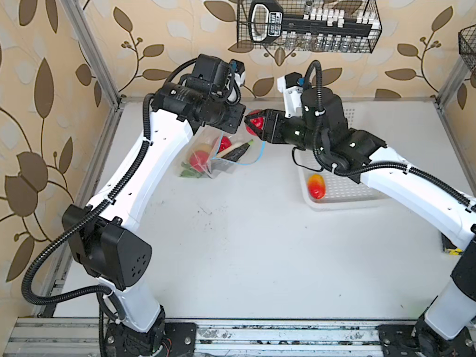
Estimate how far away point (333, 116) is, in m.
0.58
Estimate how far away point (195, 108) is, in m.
0.54
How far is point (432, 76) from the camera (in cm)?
118.8
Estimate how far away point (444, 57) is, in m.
1.12
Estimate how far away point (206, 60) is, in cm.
59.5
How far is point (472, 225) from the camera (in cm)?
45.2
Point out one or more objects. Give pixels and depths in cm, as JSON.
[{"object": "black tool in basket", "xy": [317, 30], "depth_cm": 84.4}]
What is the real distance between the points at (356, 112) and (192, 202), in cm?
57.1
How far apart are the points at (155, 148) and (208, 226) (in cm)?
48.9
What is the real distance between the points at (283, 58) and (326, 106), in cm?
60.3
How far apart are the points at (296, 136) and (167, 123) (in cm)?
25.4
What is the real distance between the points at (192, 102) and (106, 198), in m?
0.18
